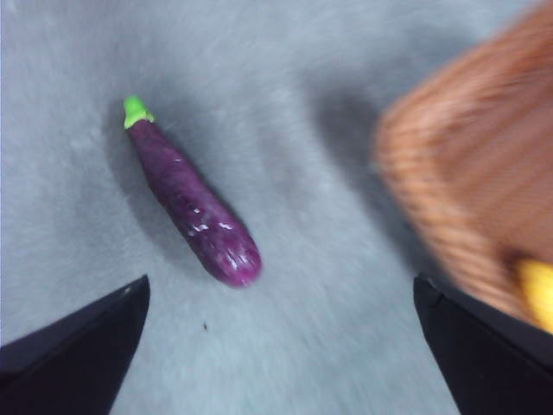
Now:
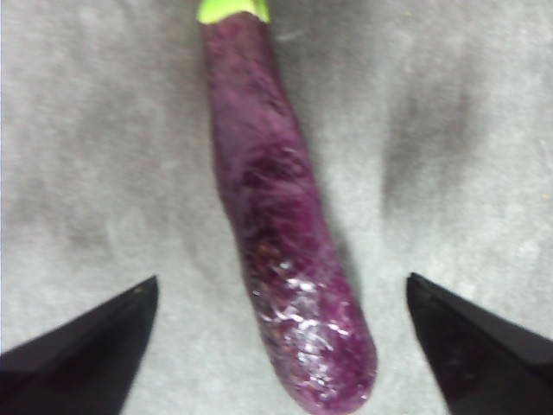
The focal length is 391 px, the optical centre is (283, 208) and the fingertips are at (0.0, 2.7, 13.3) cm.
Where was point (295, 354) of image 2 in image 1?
[211, 245]
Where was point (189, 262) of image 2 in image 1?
[151, 241]
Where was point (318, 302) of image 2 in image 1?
[213, 216]
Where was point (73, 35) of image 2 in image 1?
[69, 154]
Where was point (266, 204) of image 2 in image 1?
[173, 183]
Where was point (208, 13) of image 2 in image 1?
[128, 124]
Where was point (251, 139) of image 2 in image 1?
[159, 161]
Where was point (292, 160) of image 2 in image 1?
[179, 163]
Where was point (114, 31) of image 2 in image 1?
[87, 147]
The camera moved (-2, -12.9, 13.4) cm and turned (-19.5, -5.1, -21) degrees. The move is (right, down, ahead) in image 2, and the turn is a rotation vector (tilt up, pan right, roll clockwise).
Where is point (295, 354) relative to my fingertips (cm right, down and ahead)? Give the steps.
Same point in image 1: (211, 245)
Lens distortion: small
Without the rotation = (211, 245) rotated by (19.5, 5.1, 21) degrees = (260, 90)
Shift in y = 90 − 354 = -264 px
Pixels from centre = 90 − 208 = -118 px
Depth = (focal length × move down − pixels from centre × move ahead) ÷ shift = (391 × (-12.9) − (-118) × 13.4) ÷ (-264) = (-5043.9 − (-1581.2)) ÷ (-264) = -3462.7 ÷ (-264) = 13.1 cm
Right of the camera = (x − centre x) × depth ÷ focal length = (295 − 283) × 13.1 ÷ 391 = 0.4 cm
Down from the camera = (y − centre y) × depth ÷ focal length = (354 − 208) × 13.1 ÷ 391 = 4.9 cm
From the fingertips = (right, down, depth) − fingertips = (0.4, 4.9, 13.1) − (0.0, 2.7, 13.3) = (0.4, 2.2, -0.2) cm
Would the fingertips close on that exact spot? no
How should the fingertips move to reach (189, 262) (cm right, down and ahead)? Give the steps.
Same point in image 1: (151, 241)
Lens distortion: small
Without the rotation = (151, 241) rotated by (19.5, 5.1, 21) degrees = (204, 64)
Shift in y = 64 − 262 = -198 px
Pixels from centre = 64 − 208 = -144 px
Depth = (focal length × move down − pixels from centre × move ahead) ÷ shift = (391 × (-12.9) − (-144) × 13.4) ÷ (-198) = (-5043.9 − (-1929.6)) ÷ (-198) = -3114.3 ÷ (-198) = 15.7 cm
Right of the camera = (x − centre x) × depth ÷ focal length = (189 − 283) × 15.7 ÷ 391 = -3.8 cm
Down from the camera = (y − centre y) × depth ÷ focal length = (262 − 208) × 15.7 ÷ 391 = 2.2 cm
From the fingertips = (right, down, depth) − fingertips = (-3.8, 2.2, 15.7) − (0.0, 2.7, 13.3) = (-3.8, -0.5, 2.4) cm
Would the fingertips close on that exact spot? no
